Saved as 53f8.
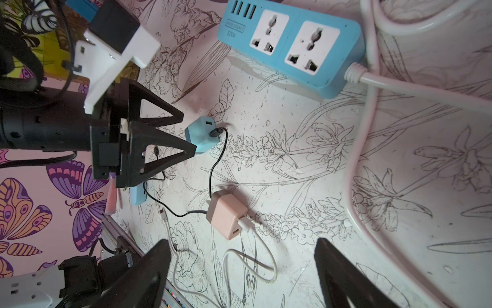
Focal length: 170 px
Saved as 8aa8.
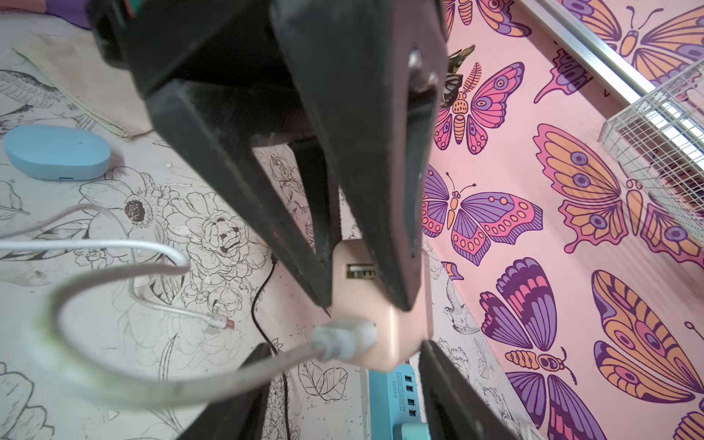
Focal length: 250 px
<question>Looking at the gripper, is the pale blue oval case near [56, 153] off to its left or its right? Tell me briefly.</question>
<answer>left</answer>
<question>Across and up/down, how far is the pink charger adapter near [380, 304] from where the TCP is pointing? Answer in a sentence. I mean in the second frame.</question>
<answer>Correction is 1.1 centimetres right and 2.8 centimetres up.</answer>
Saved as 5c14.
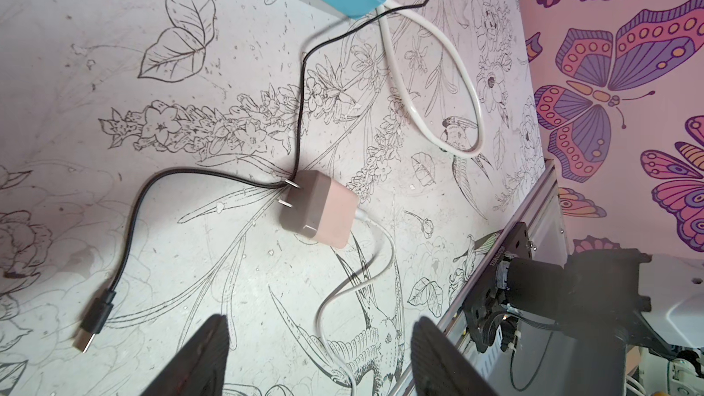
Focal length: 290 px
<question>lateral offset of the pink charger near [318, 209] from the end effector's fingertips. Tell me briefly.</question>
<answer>About 0.2 centimetres left.</answer>
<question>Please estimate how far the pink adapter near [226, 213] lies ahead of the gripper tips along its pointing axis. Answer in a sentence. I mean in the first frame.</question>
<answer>I'd say 9.2 centimetres.</answer>
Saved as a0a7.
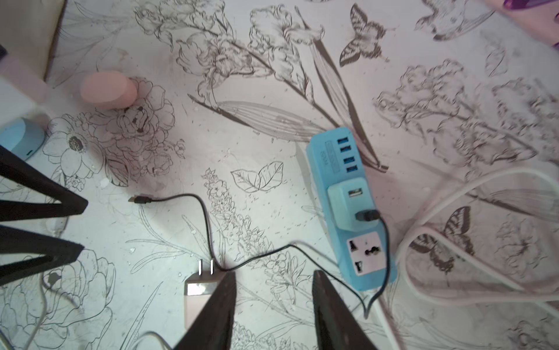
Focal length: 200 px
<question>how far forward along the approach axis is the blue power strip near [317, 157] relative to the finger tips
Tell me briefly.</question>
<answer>13.8 centimetres forward.</answer>
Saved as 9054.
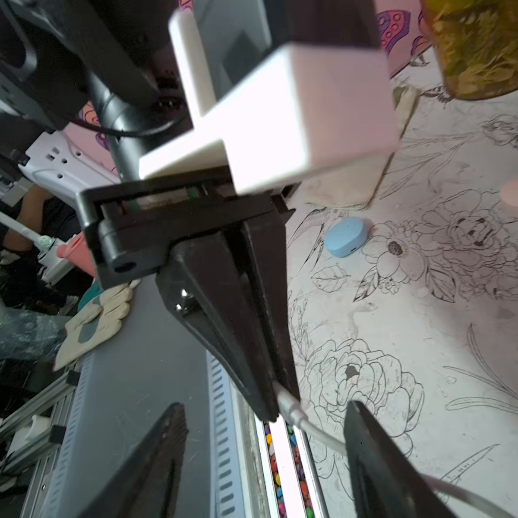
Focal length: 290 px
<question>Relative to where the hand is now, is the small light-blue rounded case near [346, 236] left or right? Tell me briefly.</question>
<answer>Right!</answer>
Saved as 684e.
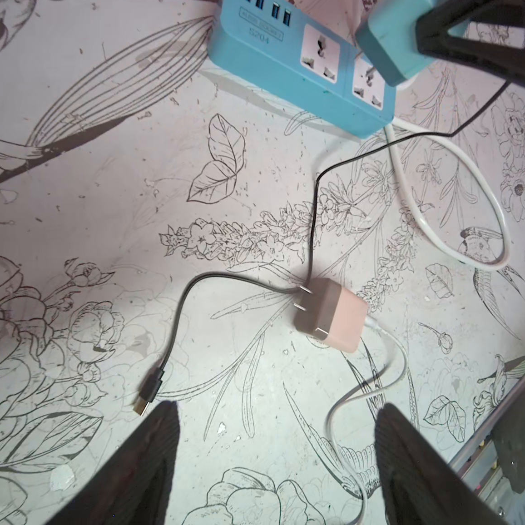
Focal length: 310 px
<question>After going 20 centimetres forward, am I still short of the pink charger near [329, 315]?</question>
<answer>no</answer>
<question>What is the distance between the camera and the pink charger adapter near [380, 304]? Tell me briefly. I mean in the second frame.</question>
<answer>8.1 centimetres from the camera.</answer>
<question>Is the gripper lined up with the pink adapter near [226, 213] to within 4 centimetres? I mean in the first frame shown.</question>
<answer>no</answer>
